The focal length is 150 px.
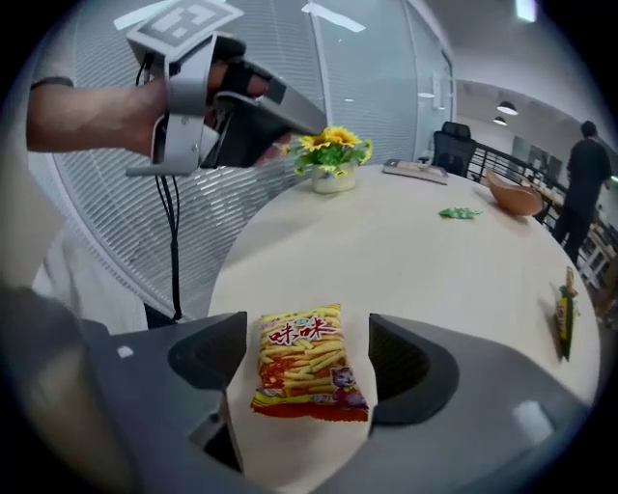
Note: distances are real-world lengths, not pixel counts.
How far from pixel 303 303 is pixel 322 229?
5.63 inches

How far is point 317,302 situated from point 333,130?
37.5 centimetres

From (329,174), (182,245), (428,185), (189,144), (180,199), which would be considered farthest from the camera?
(182,245)

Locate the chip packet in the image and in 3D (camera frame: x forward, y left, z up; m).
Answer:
(307, 371), at (0.082, 0.000, -0.088)

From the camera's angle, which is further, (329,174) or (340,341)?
(329,174)

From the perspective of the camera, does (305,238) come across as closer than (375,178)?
Yes

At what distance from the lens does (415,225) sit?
233 mm

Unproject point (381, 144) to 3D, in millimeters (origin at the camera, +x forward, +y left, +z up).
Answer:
(797, -496, 674)

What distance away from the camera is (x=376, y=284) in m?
0.162

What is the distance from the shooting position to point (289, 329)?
0.116 m

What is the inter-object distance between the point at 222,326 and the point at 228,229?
667 millimetres

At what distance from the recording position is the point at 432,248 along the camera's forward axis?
0.186m

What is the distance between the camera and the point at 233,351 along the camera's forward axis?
64 mm

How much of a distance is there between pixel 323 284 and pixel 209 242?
64.3cm

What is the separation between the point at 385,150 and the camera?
0.844 m

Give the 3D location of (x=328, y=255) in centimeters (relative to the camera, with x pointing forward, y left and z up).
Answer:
(20.9, -3.1, -1.5)

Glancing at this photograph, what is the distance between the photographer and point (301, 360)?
90mm

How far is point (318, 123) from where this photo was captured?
0.395 feet
